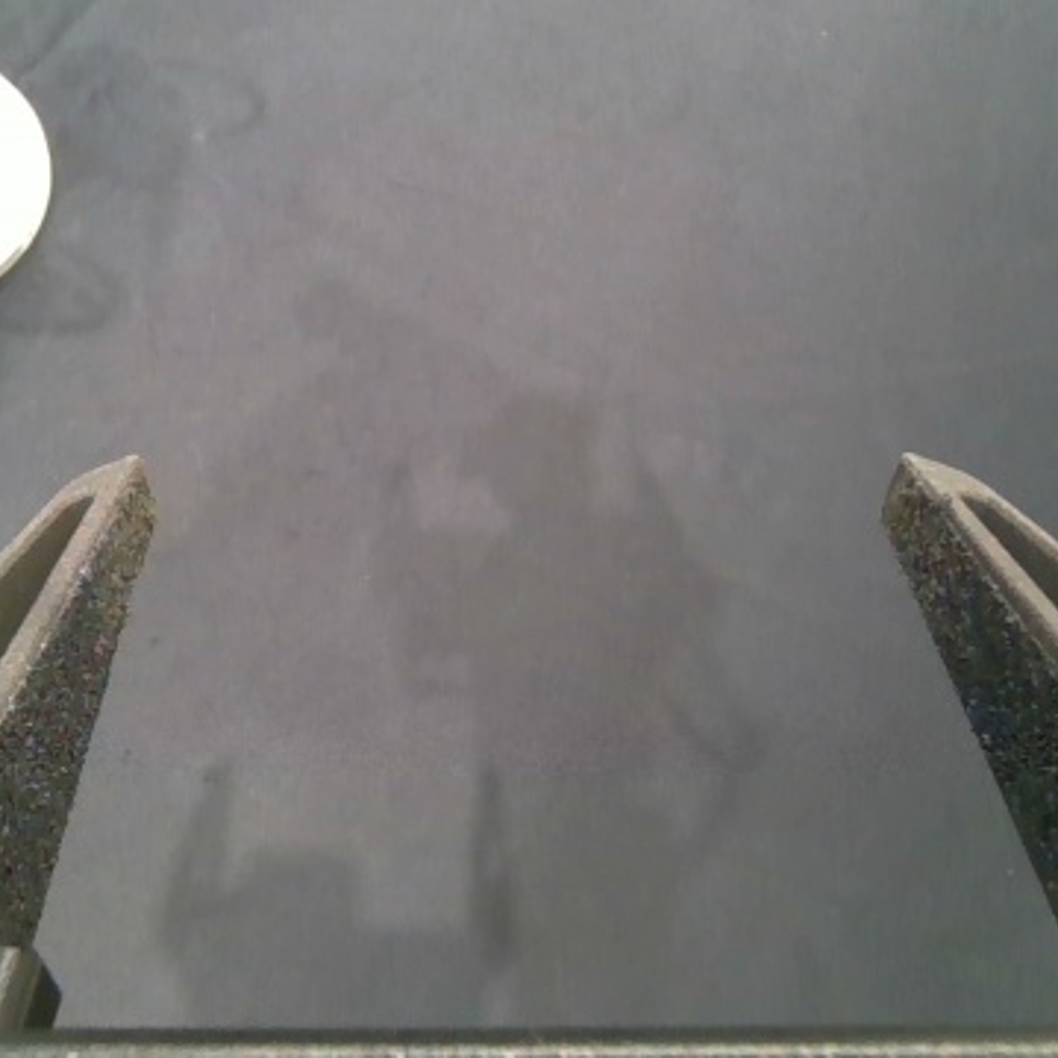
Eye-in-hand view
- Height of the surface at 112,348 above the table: 0 mm
